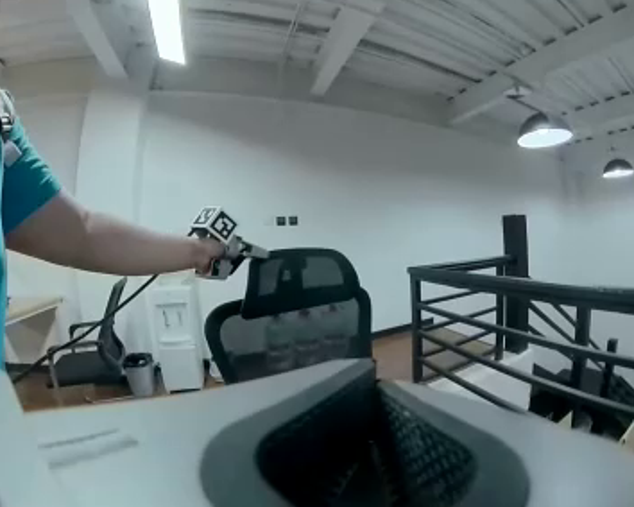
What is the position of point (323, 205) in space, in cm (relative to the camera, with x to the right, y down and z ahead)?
(5.6, -49.3, 277.1)

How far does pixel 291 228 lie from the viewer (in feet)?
8.963

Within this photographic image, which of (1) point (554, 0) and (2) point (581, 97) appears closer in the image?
(1) point (554, 0)

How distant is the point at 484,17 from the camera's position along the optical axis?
1.586 m

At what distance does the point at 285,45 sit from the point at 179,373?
321.9 cm

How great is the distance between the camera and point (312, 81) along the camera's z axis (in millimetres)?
2689

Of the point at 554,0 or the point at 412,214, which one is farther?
the point at 412,214

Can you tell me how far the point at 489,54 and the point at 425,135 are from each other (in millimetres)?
1207

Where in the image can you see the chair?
[287, 305]

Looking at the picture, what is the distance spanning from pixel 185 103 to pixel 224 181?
94.1cm

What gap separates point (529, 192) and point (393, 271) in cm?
250.5

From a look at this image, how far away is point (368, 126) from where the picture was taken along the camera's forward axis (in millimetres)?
2823

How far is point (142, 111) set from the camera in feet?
7.964

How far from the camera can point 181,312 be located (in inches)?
94.53

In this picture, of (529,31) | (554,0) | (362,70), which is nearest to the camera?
(554,0)

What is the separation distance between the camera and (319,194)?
9.066 feet

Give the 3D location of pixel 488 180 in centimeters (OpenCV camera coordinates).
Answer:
(225.1, -95.9, 305.1)

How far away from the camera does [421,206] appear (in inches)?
115.44
